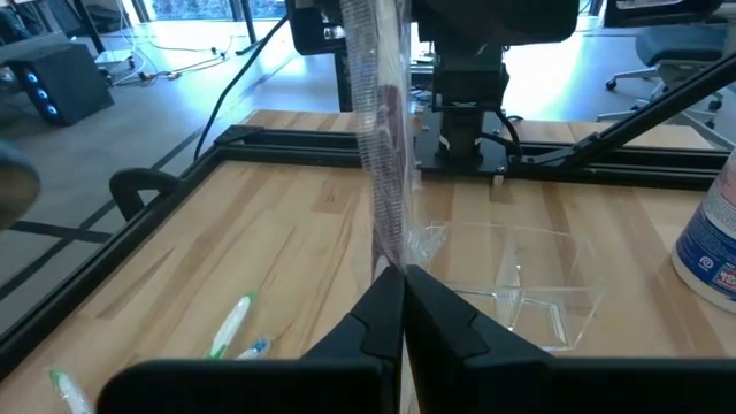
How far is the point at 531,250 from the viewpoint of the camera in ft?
1.29

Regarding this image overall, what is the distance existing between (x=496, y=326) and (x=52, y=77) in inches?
144.33

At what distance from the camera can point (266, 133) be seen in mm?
605

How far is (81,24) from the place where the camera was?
11.519 feet

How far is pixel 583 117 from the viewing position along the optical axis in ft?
7.63

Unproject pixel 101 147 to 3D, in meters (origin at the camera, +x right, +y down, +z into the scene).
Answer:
(-1.829, -0.428, 2.511)

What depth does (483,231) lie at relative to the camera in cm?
42.1

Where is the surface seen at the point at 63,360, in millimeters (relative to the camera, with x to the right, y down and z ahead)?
(-268, 131, 322)

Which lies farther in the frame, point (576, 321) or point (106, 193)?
point (106, 193)

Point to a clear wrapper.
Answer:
(383,150)

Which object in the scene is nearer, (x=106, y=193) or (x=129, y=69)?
(x=106, y=193)

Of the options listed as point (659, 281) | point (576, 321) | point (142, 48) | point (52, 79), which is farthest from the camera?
point (142, 48)

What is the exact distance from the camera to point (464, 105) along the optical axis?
461mm

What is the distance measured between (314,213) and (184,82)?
3.66 meters

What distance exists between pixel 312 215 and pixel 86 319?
24.9 centimetres

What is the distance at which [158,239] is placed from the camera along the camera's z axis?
1.446 feet

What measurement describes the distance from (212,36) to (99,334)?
4.73 m

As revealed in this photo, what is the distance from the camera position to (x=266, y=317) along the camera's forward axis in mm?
345
